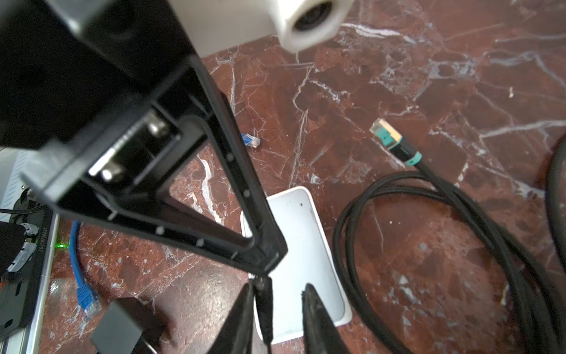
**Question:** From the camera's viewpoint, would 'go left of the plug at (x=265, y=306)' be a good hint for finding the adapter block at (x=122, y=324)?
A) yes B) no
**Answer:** A) yes

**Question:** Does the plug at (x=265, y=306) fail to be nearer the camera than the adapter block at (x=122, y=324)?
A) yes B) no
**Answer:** B) no

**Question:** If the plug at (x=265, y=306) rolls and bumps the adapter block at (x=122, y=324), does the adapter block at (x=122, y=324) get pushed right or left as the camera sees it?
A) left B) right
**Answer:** A) left

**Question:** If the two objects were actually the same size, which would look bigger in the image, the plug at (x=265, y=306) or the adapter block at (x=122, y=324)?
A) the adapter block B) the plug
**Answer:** B) the plug

